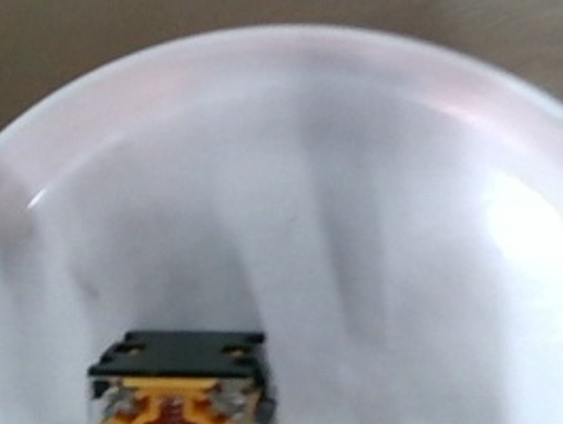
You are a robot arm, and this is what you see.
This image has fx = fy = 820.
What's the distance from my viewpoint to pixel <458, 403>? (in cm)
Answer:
18 cm
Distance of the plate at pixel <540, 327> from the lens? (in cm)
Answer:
17 cm
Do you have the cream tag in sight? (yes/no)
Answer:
no
